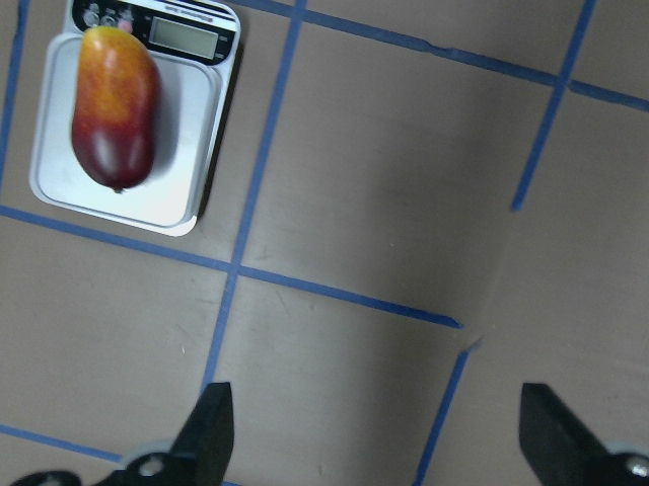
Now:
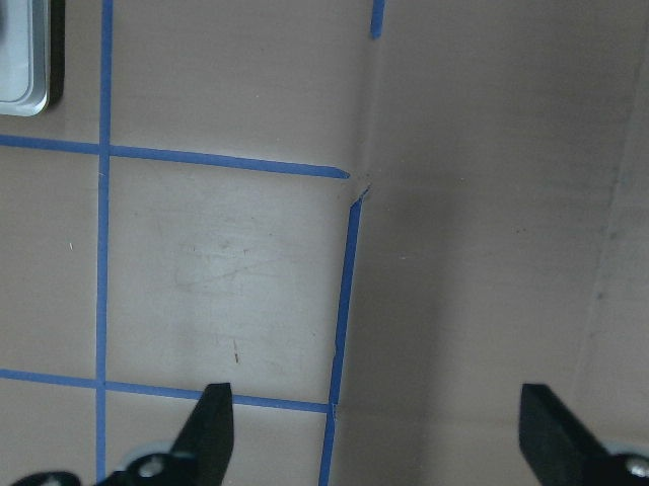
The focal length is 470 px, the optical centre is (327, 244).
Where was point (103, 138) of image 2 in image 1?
[235, 259]
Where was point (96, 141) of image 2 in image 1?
[228, 260]
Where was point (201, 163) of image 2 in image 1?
[324, 294]
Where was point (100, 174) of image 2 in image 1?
[225, 289]
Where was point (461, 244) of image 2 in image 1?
hidden
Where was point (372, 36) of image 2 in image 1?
[512, 208]
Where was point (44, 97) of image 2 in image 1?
[190, 220]
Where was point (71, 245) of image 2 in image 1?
[185, 349]
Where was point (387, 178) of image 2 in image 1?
[497, 334]
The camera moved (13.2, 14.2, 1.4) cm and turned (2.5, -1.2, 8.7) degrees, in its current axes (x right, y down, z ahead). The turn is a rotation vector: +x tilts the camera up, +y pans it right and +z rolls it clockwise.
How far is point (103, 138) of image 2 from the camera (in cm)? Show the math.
Same point in image 1: (235, 259)
Lens distortion: small
Corrected for the turn = (235, 259) rotated by (-2.5, 1.2, -8.7) degrees = (250, 292)
Disparity in y = 292 - 138 = 154 px
Pixels from centre = 292 - 244 = 48 px
Depth = (focal length * move down - pixels from centre * move ahead) / disparity = (470 * 14.2 - 48 * 1.4) / 154 = (6674 - 67.2) / 154 = 6606.8 / 154 = 42.9 cm
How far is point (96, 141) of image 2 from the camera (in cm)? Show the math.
Same point in image 1: (228, 260)
Lens distortion: small
Corrected for the turn = (228, 260) rotated by (-2.5, 1.2, -8.7) degrees = (243, 294)
Disparity in y = 294 - 141 = 153 px
Pixels from centre = 294 - 244 = 50 px
Depth = (focal length * move down - pixels from centre * move ahead) / disparity = (470 * 14.2 - 50 * 1.4) / 153 = (6674 - 70) / 153 = 6604 / 153 = 43.2 cm
